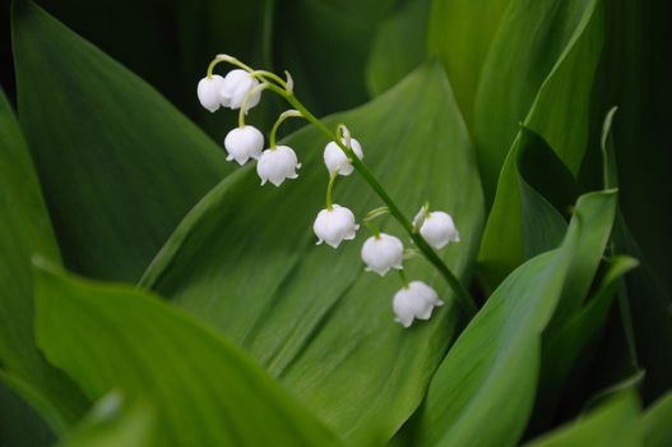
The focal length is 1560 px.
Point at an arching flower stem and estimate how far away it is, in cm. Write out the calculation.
Pixel: (390, 204)
Opposite edges: (273, 84), (477, 309)
Apparent size = √((477 − 273)² + (309 − 84)²) = 304 px
True size ≈ 5.5 cm
Distance = focal length × true size / apparent size = 1560 × 5.5 / 304 = 28.2 cm
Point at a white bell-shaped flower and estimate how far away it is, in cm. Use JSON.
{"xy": [415, 303], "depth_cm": 28.5}
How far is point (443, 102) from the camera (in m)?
0.315
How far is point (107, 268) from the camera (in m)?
0.306
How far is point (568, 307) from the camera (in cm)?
26.9
